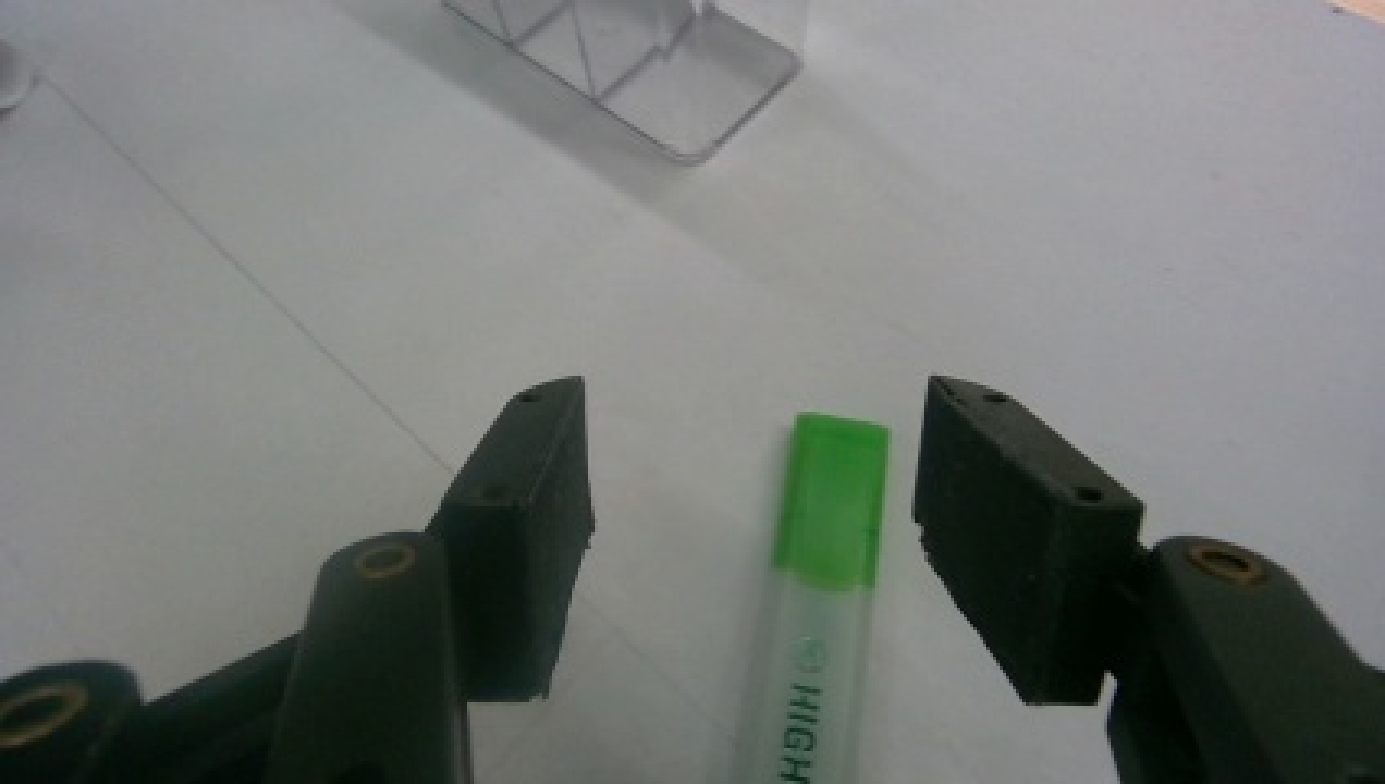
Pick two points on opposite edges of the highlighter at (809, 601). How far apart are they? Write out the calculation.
True size ≈ 2.3 cm
Endpoints: (767, 597), (871, 608)
Apparent size = √((871 − 767)² + (608 − 597)²) = 105 px
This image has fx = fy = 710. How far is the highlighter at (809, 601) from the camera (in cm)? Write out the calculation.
Depth = focal length × true size ÷ apparent size = 710 × 2.3 ÷ 105 = 15.6 cm
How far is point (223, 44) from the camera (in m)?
0.26
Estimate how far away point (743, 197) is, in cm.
21.6
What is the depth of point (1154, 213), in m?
0.21
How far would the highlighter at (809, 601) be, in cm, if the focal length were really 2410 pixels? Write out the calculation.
Depth = focal length × true size ÷ apparent size = 2410 × 2.3 ÷ 105 = 52.8 cm
